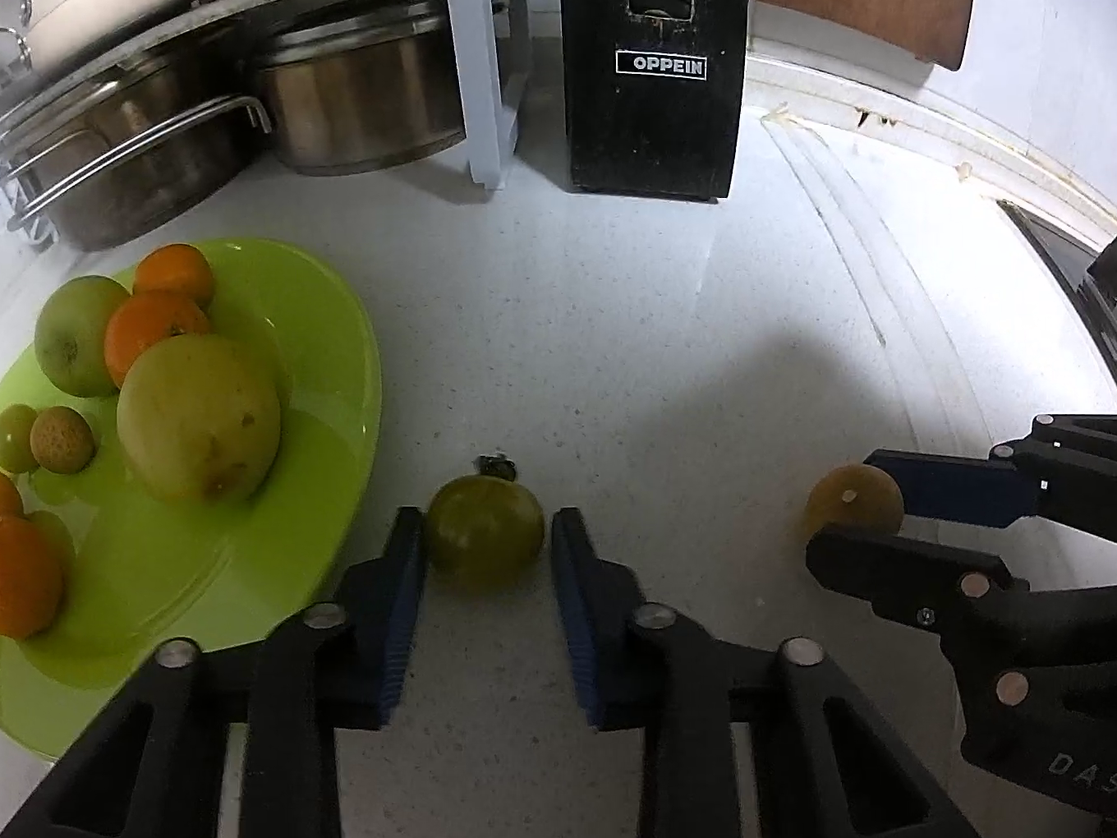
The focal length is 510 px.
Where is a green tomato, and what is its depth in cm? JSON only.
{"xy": [486, 531], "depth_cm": 10.6}
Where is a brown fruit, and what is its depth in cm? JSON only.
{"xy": [852, 506], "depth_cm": 9.9}
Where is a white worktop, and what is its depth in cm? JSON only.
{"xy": [659, 346], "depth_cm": 16.6}
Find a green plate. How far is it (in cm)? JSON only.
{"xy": [330, 477], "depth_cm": 12.4}
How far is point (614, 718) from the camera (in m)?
0.065
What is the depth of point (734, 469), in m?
0.134
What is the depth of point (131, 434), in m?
0.105
